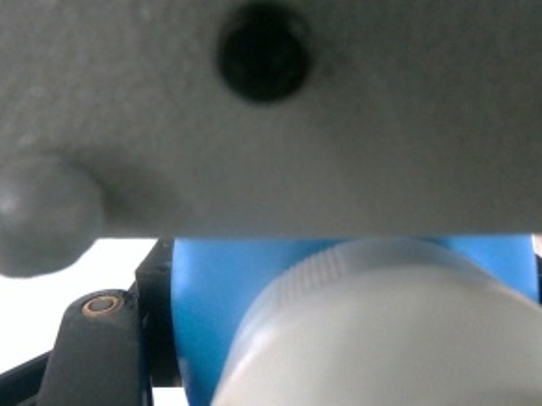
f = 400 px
Next, the distance between the ribbed white cap @ x=412, y=342 and the spot at x=154, y=360. Report lengths in inches. Roughly is fine. Write numbers in words.
Answer: Two inches.
What's the depth of the ribbed white cap @ x=412, y=342 in this frame, in inches? Roughly is fine. Write numbers in words.
Answer: Two inches.
Find the difference in distance from the camera, the spot at x=162, y=367 versus the spot at x=292, y=19. Report lengths in inches. Roughly is fine. Write numbers in words.
Answer: Two inches.
More than 1.8 inches between the camera and the spot at x=398, y=254?
Answer: Yes.
